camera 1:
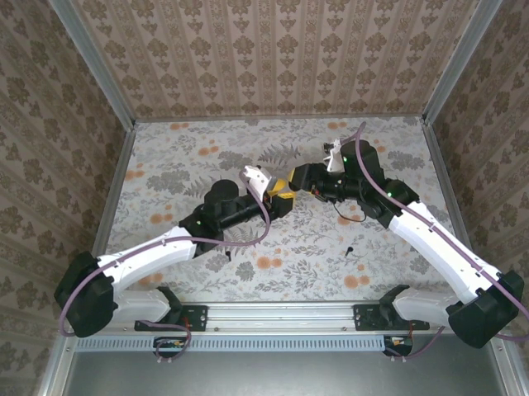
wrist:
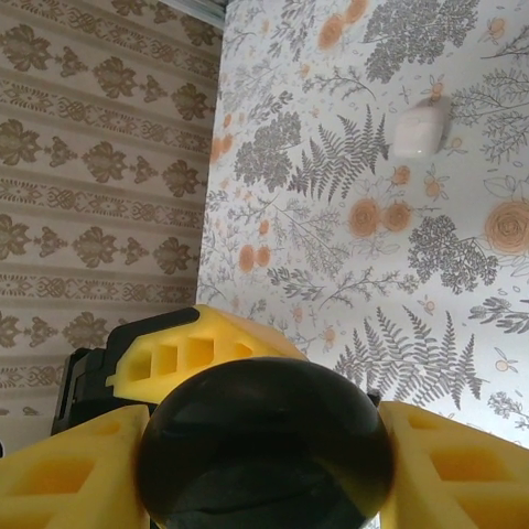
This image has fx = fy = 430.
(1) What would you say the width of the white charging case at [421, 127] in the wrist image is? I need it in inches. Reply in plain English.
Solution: The breadth of the white charging case at [421, 127] in the wrist image is about 1.6 inches.
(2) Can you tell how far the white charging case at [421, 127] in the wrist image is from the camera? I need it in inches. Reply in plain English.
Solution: The depth of the white charging case at [421, 127] in the wrist image is 14.7 inches.
